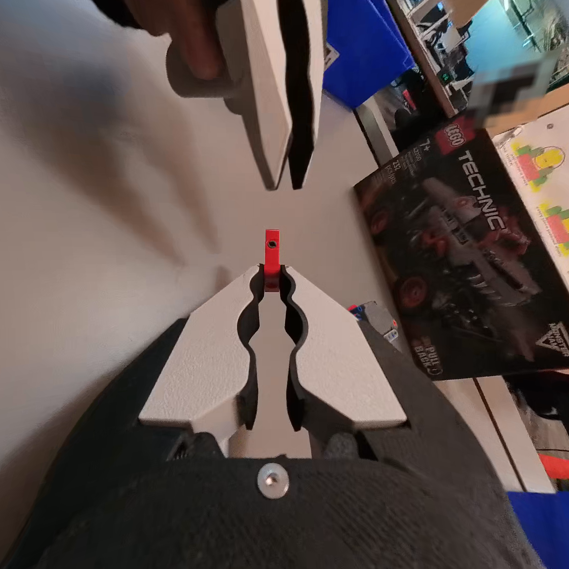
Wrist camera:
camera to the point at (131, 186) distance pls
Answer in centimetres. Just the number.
15.4
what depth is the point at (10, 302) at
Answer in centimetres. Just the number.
10.1
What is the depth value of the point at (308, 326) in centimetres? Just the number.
9.2
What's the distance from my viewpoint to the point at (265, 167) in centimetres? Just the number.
12.4
